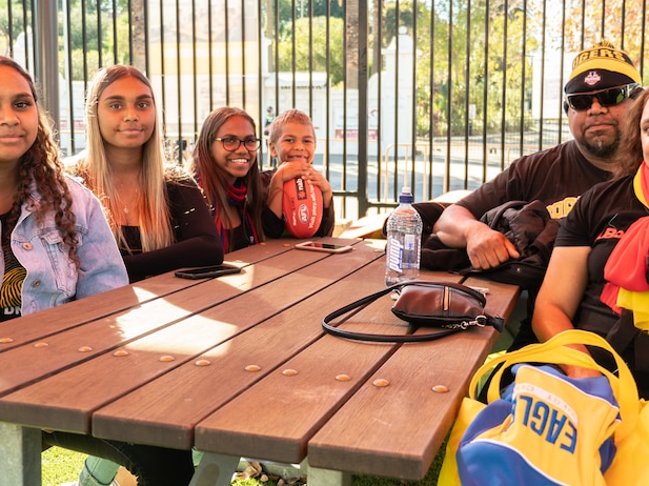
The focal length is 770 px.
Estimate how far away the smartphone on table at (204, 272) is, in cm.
298.8
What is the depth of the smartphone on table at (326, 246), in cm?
375.2
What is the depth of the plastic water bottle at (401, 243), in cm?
288.5
